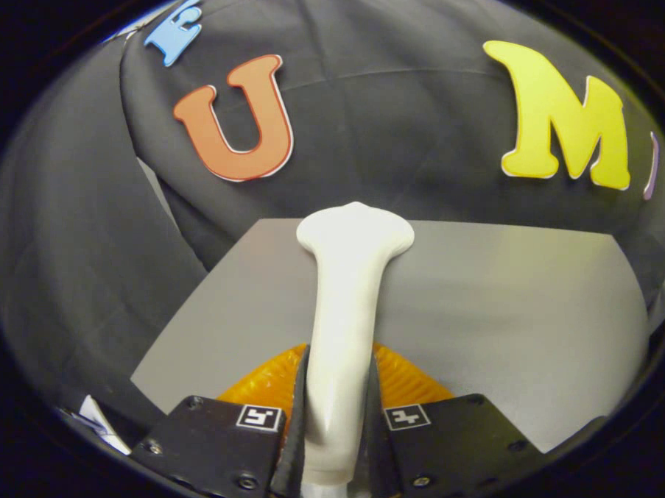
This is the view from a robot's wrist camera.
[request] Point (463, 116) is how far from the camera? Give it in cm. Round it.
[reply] 26 centimetres
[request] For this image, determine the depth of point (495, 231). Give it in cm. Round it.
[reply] 18 centimetres
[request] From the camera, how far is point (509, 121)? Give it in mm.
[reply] 229 millimetres
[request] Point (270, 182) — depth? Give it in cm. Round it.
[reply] 43 centimetres
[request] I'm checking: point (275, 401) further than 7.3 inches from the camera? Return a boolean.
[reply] False
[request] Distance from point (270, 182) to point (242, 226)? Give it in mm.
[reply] 149 millimetres
